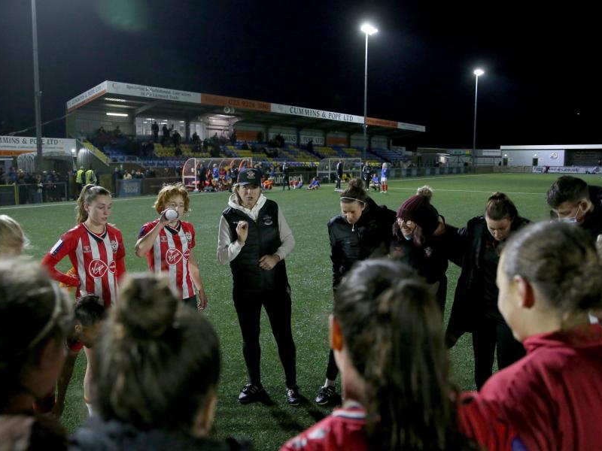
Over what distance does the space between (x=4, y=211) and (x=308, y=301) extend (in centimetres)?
1531

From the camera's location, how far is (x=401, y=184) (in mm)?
32981

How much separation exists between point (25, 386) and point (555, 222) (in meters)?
1.72

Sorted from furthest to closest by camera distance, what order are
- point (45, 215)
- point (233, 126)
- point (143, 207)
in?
point (233, 126) → point (143, 207) → point (45, 215)

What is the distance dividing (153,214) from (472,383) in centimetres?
1352

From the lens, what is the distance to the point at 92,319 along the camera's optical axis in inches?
127

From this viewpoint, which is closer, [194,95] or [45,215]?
[45,215]

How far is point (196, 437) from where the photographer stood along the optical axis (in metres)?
1.04

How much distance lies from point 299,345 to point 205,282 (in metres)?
2.91

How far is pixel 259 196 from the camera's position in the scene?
3.96 meters

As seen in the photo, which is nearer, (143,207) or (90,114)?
(143,207)

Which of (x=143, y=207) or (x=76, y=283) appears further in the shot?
(x=143, y=207)

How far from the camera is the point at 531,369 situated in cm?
137

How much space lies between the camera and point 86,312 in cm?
322

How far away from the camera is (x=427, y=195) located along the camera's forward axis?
12.9ft

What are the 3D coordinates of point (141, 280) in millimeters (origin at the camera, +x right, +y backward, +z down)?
(-394, -1131, 136)

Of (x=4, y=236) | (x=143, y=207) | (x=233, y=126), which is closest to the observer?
(x=4, y=236)

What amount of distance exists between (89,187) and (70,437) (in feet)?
9.89

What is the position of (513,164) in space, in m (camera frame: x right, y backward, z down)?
(32.14, -71.46, -9.29)

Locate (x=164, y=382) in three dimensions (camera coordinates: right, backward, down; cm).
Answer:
(-30, -102, 35)

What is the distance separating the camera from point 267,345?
15.9 ft

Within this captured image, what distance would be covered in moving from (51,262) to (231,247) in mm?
1355

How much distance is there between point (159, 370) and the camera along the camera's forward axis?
1.02 m
